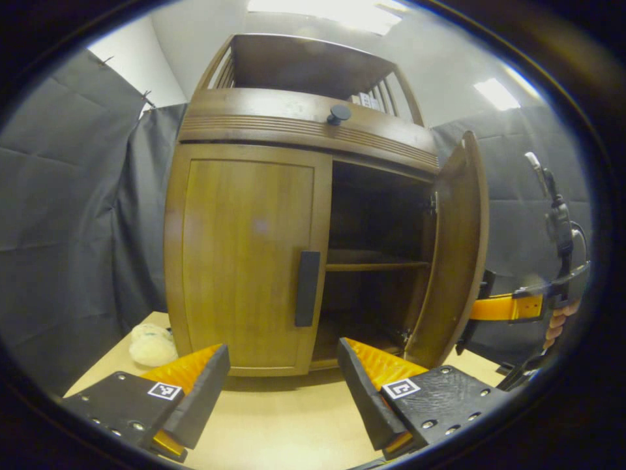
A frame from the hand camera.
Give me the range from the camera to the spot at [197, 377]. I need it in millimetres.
76 mm or so.

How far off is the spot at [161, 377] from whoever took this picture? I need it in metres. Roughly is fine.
I'd say 0.06 m.

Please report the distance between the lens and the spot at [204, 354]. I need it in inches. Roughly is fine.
I'd estimate 4 in.

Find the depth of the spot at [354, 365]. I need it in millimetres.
It's roughly 102 mm from the lens.

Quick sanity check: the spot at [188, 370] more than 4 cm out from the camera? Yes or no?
Yes.

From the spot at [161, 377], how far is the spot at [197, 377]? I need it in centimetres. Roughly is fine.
Around 2 cm.

